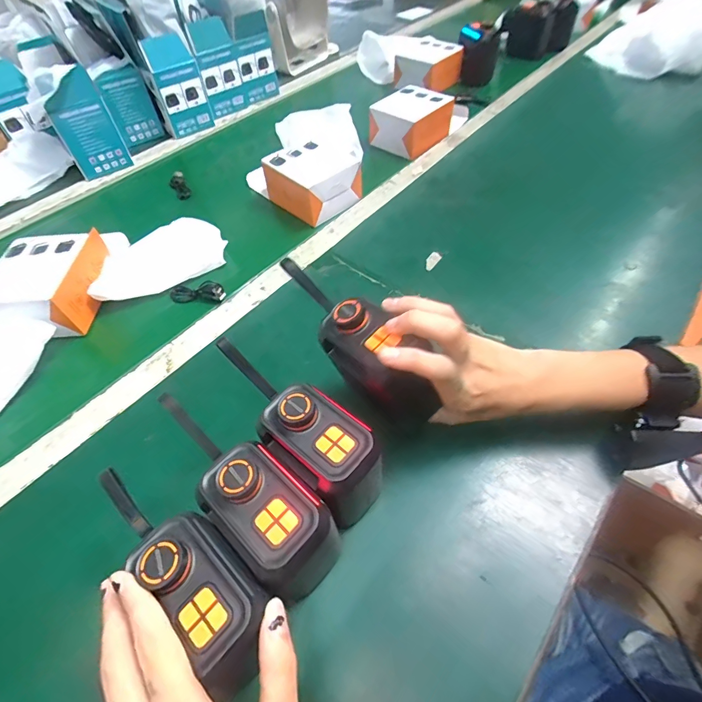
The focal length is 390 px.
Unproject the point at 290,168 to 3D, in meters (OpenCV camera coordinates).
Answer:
(-0.087, -0.261, 0.556)

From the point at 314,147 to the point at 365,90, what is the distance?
46.3cm

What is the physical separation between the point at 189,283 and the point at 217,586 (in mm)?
389

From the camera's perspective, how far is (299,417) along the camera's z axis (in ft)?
0.853

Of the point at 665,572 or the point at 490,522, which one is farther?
the point at 665,572

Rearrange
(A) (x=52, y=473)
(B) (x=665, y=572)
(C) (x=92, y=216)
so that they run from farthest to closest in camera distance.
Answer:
(B) (x=665, y=572), (C) (x=92, y=216), (A) (x=52, y=473)

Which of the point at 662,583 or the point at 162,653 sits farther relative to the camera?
the point at 662,583

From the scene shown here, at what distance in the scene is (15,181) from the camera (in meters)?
0.665

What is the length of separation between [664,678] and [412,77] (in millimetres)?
1019

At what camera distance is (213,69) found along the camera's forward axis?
2.522ft

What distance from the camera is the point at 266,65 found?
82.8 centimetres

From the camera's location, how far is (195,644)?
0.196 m

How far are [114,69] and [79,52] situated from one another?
0.084 meters

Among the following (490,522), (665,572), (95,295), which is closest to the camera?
(490,522)

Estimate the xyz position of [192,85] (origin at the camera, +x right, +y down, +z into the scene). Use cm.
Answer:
(-30.2, -50.4, 73.7)

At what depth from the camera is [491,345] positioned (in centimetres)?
29.7

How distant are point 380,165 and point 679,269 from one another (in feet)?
1.786

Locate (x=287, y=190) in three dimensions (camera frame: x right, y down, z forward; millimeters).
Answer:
(-92, -234, 564)

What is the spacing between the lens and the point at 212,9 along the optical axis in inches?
30.09

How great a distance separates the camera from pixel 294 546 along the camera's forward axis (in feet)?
0.733

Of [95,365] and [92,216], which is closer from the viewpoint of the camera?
[95,365]

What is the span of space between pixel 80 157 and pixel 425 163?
58.4 centimetres

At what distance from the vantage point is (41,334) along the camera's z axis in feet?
1.419
